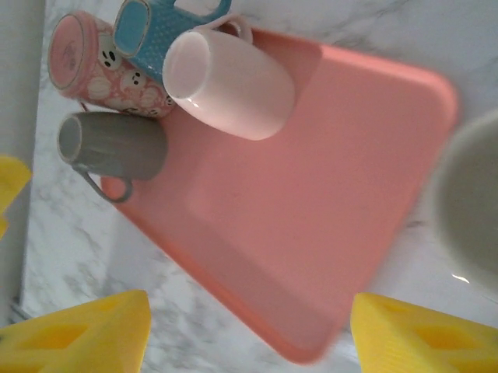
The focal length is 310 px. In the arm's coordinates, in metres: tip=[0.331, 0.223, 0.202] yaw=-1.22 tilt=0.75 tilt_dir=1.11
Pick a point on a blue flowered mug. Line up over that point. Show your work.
Blue flowered mug: pixel (148, 26)
Going straight down, the gripper lands at: (376, 250)
Gap right in the image ≈ -0.148 m
Gap up in the image ≈ 0.184 m
Image right, in the arm's axes = (cos(yaw), sin(yaw)) = (cos(-1.22), sin(-1.22)) = (0.344, -0.939)
Image up, in the arm's axes = (-sin(yaw), cos(yaw)) = (0.939, 0.344)
Move = gap right × image right + gap up × image up = -0.148 × (0.344, -0.939) + 0.184 × (0.939, 0.344) = (0.122, 0.202) m
Target = tip + move = (0.331, 0.223) + (0.122, 0.202) = (0.453, 0.425) m
Distance to move = √(0.122² + 0.202²) = 0.236 m
Lined up already (within 0.02 m)? 0.236 ≥ 0.02, so no
